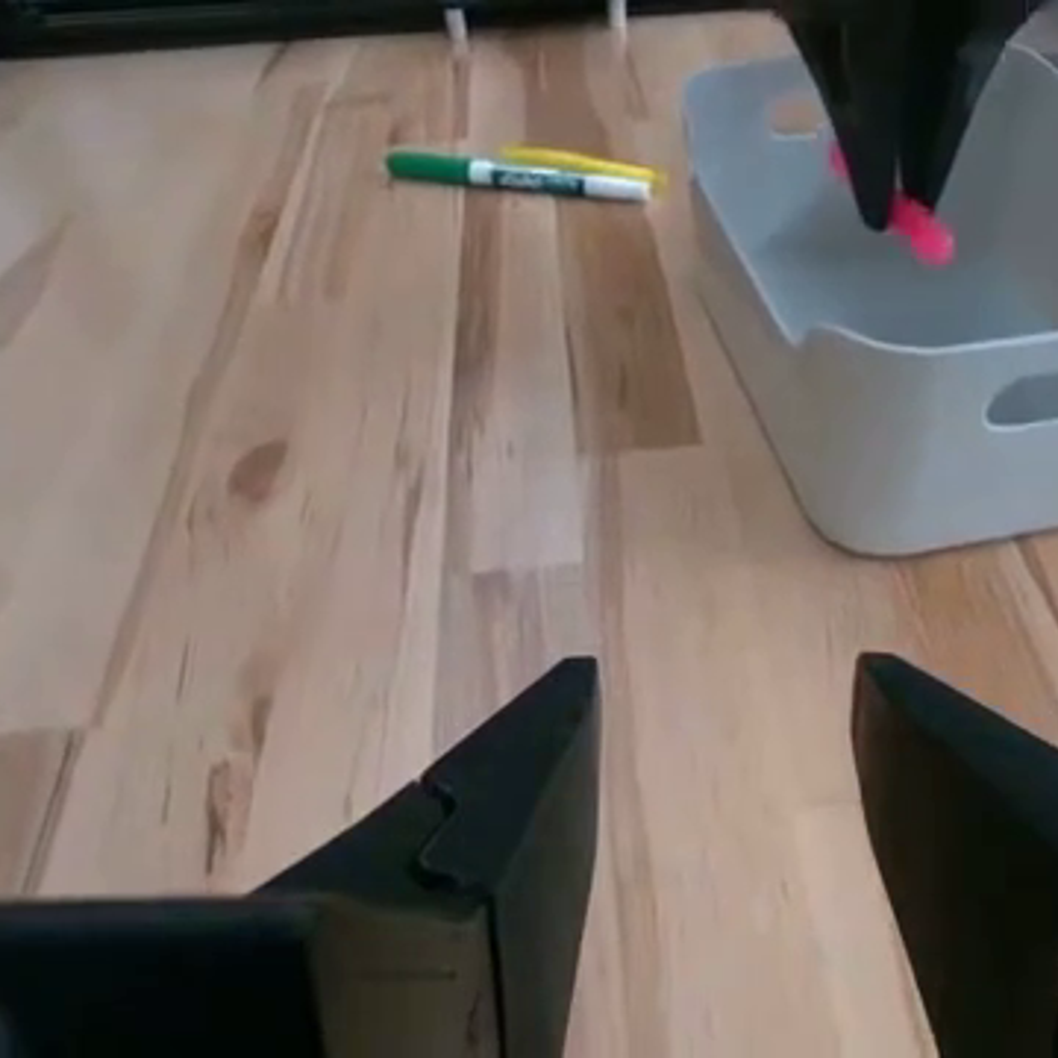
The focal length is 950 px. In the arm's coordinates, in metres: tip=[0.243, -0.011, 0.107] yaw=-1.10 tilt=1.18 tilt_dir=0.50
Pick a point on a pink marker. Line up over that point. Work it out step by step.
Pink marker: pixel (927, 233)
Going straight down, the gripper lands at: (736, 1055)
Gap right in the picture ≈ 0.072 m
Gap up in the picture ≈ 0.209 m
Picture right, in the arm's axes = (cos(yaw), sin(yaw)) = (cos(-1.10), sin(-1.10)) = (0.454, -0.891)
Picture up, in the arm's axes = (-sin(yaw), cos(yaw)) = (0.891, 0.454)
Move = gap right × picture right + gap up × picture up = 0.072 × (0.454, -0.891) + 0.209 × (0.891, 0.454) = (0.219, 0.031) m
New position = tip + move = (0.243, -0.011) + (0.219, 0.031) = (0.462, 0.020) m
Distance to move = √(0.219² + 0.031²) = 0.221 m
Lined up before the move (within 0.02 m)? 0.221 ≥ 0.02, so no
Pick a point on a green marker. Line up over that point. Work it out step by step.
Green marker: pixel (409, 163)
Going straight down, the gripper lands at: (736, 1055)
Gap right in the picture ≈ -0.139 m
Gap up in the picture ≈ 0.408 m
Picture right, in the arm's axes = (cos(yaw), sin(yaw)) = (cos(-1.10), sin(-1.10)) = (0.454, -0.891)
Picture up, in the arm's axes = (-sin(yaw), cos(yaw)) = (0.891, 0.454)
Move = gap right × picture right + gap up × picture up = -0.139 × (0.454, -0.891) + 0.408 × (0.891, 0.454) = (0.300, 0.309) m
New position = tip + move = (0.243, -0.011) + (0.300, 0.309) = (0.543, 0.298) m
Distance to move = √(0.300² + 0.309²) = 0.431 m
Lined up before the move (within 0.02 m)? 0.431 ≥ 0.02, so no
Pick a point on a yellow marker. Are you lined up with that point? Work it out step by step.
Yellow marker: pixel (527, 157)
Going straight down, the gripper lands at: (736, 1055)
Gap right in the picture ≈ -0.078 m
Gap up in the picture ≈ 0.404 m
Picture right, in the arm's axes = (cos(yaw), sin(yaw)) = (cos(-1.10), sin(-1.10)) = (0.454, -0.891)
Picture up, in the arm's axes = (-sin(yaw), cos(yaw)) = (0.891, 0.454)
Move = gap right × picture right + gap up × picture up = -0.078 × (0.454, -0.891) + 0.404 × (0.891, 0.454) = (0.325, 0.253) m
New position = tip + move = (0.243, -0.011) + (0.325, 0.253) = (0.568, 0.242) m
Distance to move = √(0.325² + 0.253²) = 0.412 m
Lined up (within 0.02 m)? 0.412 ≥ 0.02, so no
